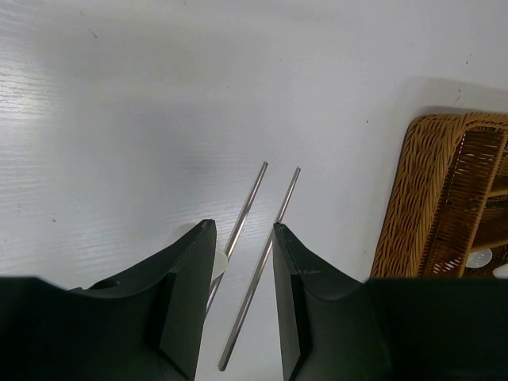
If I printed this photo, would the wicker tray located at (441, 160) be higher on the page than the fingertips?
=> Yep.
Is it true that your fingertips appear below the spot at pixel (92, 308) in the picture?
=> Nope.
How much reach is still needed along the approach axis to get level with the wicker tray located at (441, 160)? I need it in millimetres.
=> 154 millimeters.
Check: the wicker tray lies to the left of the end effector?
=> Nope.
